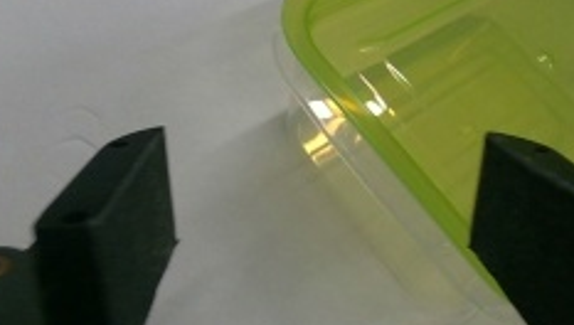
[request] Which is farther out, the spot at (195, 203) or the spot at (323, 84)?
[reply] Depth comparison of the spot at (195, 203) and the spot at (323, 84): the farther is the spot at (195, 203).
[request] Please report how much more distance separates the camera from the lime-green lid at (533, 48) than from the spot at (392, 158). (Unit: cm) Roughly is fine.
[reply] The camera's distance to the lime-green lid at (533, 48) is greater than its distance to the spot at (392, 158) by 11 cm.
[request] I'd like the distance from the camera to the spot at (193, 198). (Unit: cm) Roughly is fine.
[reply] The range from the camera to the spot at (193, 198) is 16 cm.
